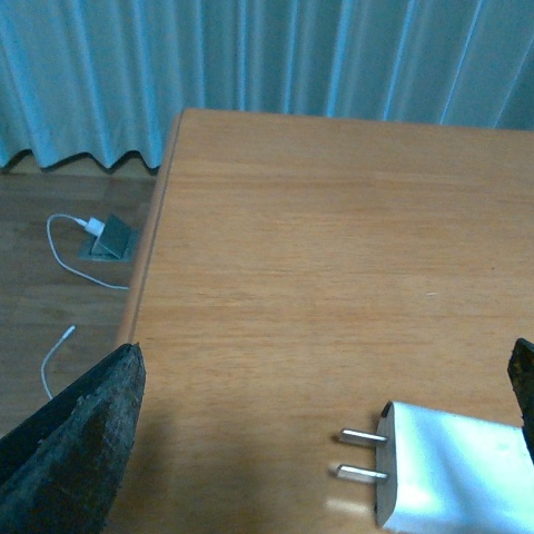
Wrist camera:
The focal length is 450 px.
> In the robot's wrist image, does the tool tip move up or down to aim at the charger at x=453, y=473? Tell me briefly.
Down, as the camera sees it.
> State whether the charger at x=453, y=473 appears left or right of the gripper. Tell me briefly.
Right.
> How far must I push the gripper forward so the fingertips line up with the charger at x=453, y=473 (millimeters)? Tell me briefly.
About 12 mm, forward only.
